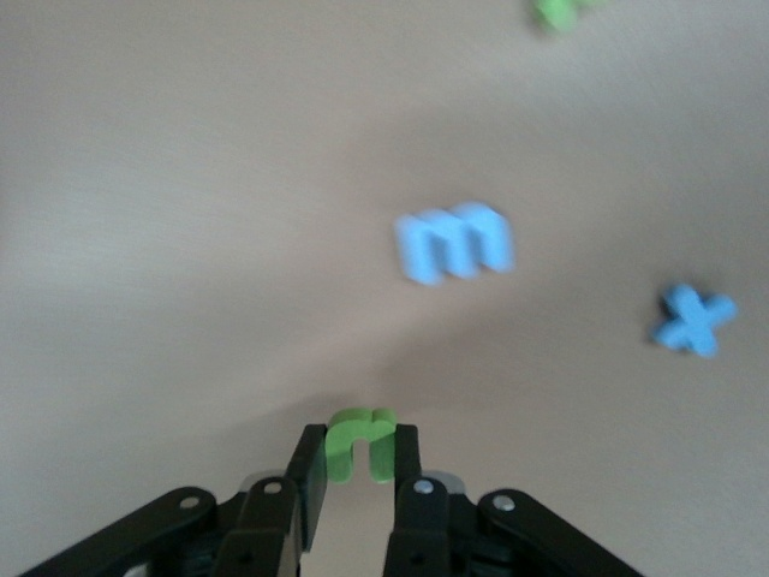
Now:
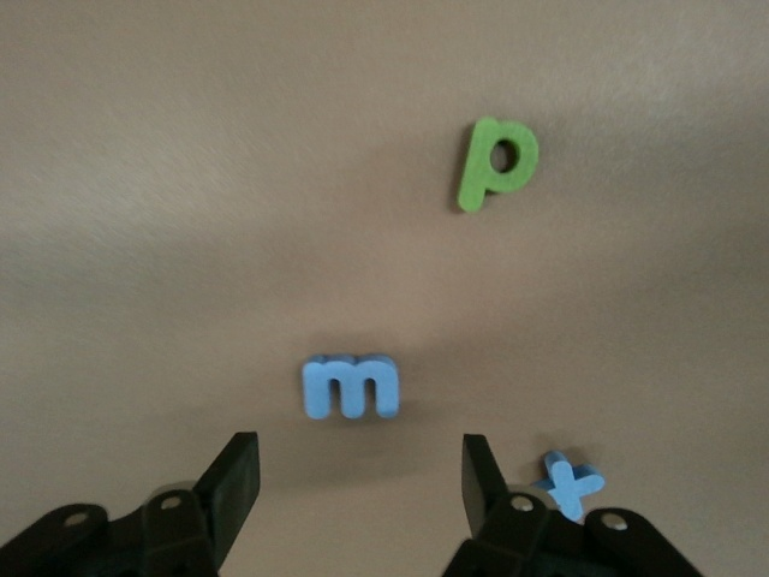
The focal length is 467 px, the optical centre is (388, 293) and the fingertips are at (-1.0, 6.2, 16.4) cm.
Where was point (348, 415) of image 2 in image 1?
[458, 274]
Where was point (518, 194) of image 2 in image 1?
out of view
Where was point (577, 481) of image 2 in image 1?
[708, 313]
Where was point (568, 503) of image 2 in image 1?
[701, 339]
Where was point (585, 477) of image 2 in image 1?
[716, 307]
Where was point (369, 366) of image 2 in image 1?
[471, 214]
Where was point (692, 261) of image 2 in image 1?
out of view
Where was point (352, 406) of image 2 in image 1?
[461, 263]
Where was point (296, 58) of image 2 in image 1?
out of view
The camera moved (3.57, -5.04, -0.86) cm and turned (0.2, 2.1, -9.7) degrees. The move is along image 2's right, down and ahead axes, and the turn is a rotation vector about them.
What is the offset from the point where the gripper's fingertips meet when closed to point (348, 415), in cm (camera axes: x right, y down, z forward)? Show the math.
Match in image 1: (458, 274)
Lens distortion: small
Without the rotation = (458, 274) rotated by (-0.2, -2.1, 9.7) degrees = (443, 286)
Shift in y = 286 - 415 = -129 px
Pixels from centre = 286 - 293 = -7 px
Depth = (focal length × move down - pixels from centre × move ahead) / shift = (467 × (-5.04) - (-7) × (-0.86)) / (-129) = (-2353.68 - 6.02) / (-129) = -2359.7 / (-129) = 18.3 cm
Right of the camera = (x - centre x) × depth / focal length = (348 - 388) × 18.3 / 467 = -1.6 cm
Down from the camera = (y - centre y) × depth / focal length = (415 - 293) × 18.3 / 467 = 4.8 cm
Offset = (right, down, depth) - fingertips = (-1.6, 4.8, 18.3) - (-1.0, 6.2, 16.4) = (-0.6, -1.4, 1.9) cm
Between the fingers? no
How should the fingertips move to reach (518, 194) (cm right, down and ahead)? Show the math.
Match in image 1: out of view, so can't triangulate
Depth ≈ 17.1 cm
Right of the camera = (x - centre x) × depth / focal length = (518 - 388) × 17.1 / 467 = 4.8 cm
Down from the camera = (y - centre y) × depth / focal length = (194 - 293) × 17.1 / 467 = -3.6 cm
Offset = (right, down, depth) - fingertips = (4.8, -3.6, 17.1) - (-1.0, 6.2, 16.4) = (5.8, -9.8, 0.7) cm
Between the fingers? no
